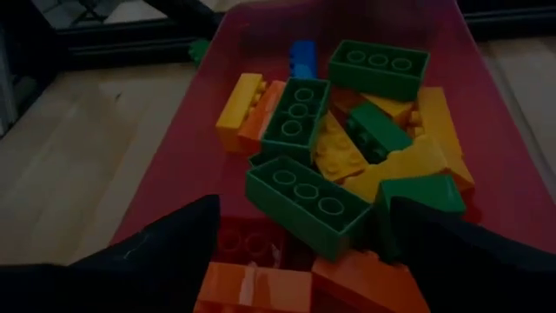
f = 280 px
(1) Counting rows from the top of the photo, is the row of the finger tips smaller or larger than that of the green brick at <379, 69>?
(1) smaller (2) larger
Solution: 2
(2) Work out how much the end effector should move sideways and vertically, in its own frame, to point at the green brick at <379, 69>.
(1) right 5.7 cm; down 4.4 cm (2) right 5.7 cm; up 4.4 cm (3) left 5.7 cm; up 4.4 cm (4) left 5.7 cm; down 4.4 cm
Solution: 2
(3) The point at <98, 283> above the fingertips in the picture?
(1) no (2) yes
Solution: 1
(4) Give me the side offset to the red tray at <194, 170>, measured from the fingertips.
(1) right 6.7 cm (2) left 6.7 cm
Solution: 2
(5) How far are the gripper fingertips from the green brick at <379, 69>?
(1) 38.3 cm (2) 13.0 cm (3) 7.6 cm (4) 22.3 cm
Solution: 2
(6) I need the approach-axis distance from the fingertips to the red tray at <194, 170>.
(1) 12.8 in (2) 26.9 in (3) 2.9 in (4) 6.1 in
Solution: 3
